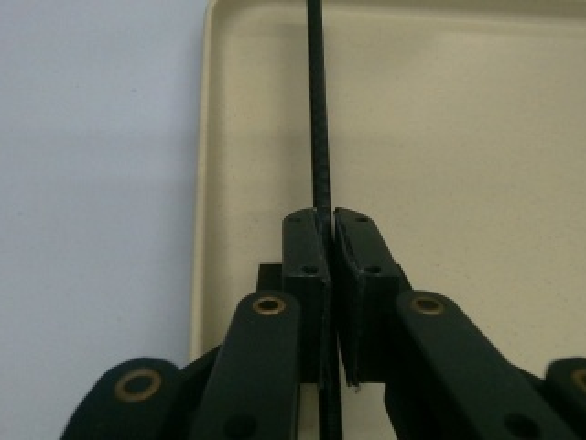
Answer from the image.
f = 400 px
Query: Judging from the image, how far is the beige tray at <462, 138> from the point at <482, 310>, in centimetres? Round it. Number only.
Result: 7
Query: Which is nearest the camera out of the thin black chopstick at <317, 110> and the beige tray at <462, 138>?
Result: thin black chopstick
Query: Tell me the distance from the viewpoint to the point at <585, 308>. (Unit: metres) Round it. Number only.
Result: 0.13
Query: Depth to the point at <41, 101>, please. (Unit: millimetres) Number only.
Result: 141
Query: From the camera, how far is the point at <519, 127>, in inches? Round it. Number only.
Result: 6
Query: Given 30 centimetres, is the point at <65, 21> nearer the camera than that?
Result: Yes
